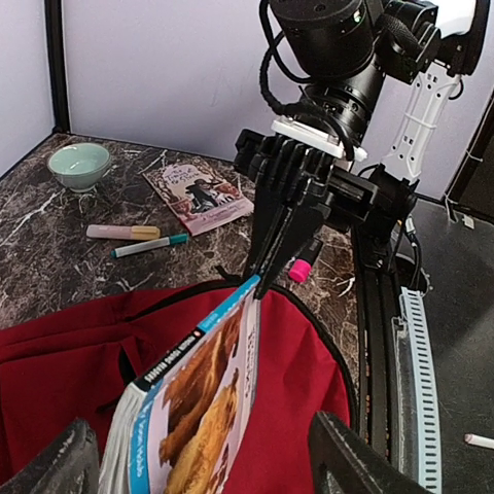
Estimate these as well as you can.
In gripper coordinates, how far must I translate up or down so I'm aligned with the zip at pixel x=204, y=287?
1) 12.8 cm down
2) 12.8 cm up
1) 12.8 cm down
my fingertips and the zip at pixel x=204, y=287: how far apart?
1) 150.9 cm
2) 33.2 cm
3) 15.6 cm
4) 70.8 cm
2) 33.2 cm
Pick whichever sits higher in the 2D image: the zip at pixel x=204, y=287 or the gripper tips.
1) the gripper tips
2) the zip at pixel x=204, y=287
2) the zip at pixel x=204, y=287
